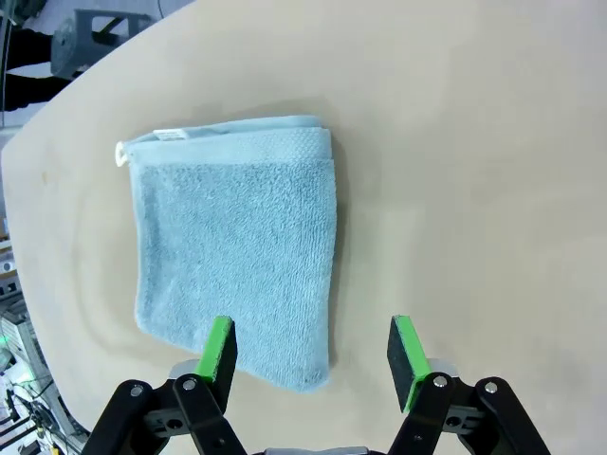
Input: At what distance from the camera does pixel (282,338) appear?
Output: 24.1 centimetres
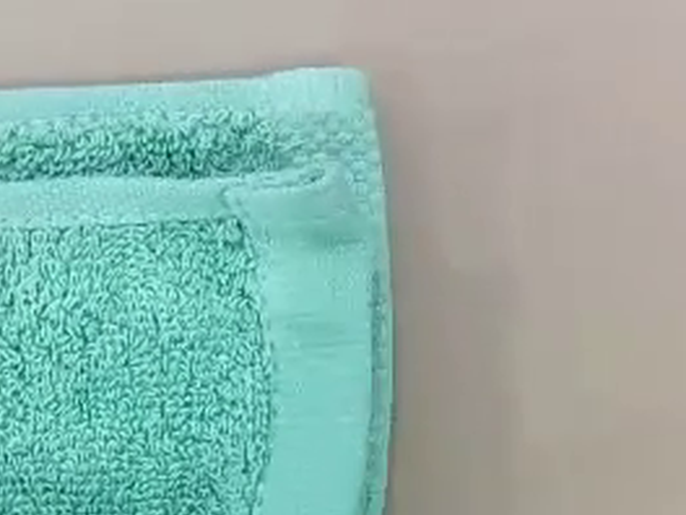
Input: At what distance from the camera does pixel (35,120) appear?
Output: 14.0 centimetres
